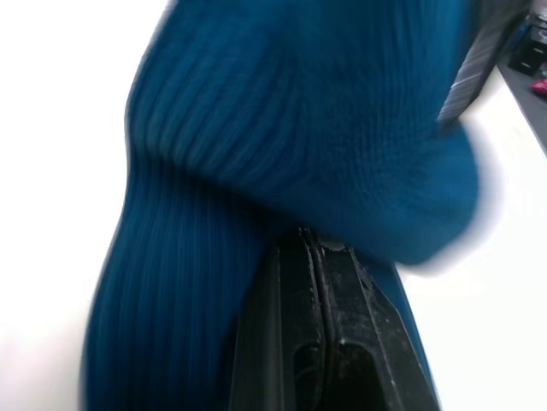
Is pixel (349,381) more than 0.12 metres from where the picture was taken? nope
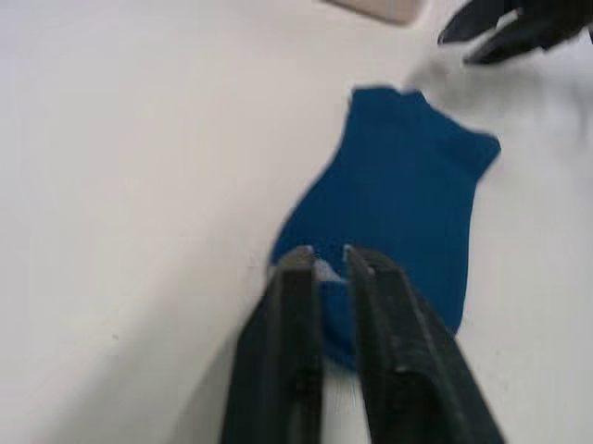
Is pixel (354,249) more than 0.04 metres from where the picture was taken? yep
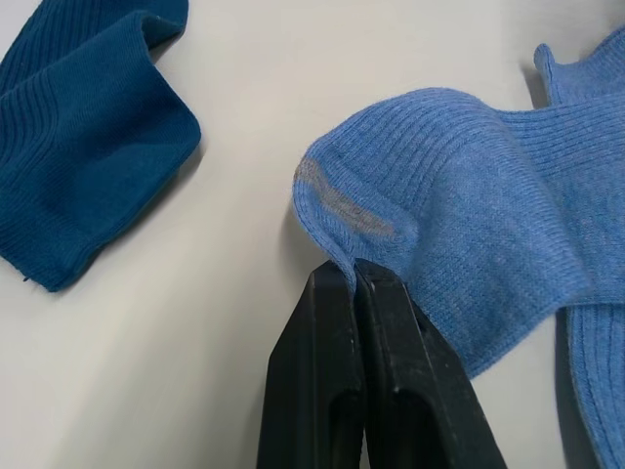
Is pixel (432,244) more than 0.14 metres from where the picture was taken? nope
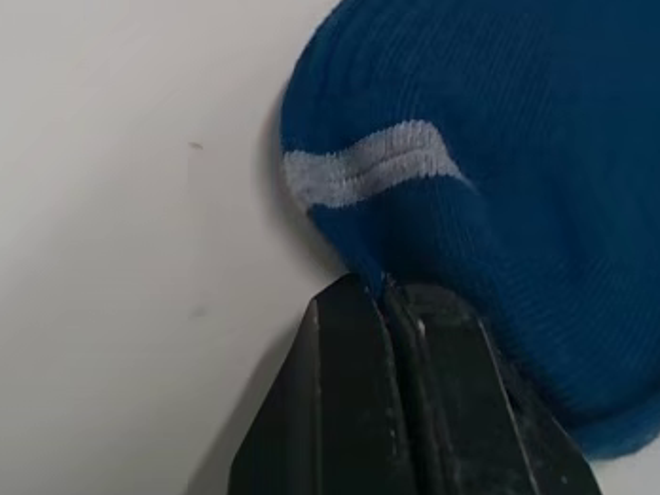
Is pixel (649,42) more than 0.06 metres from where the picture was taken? yep
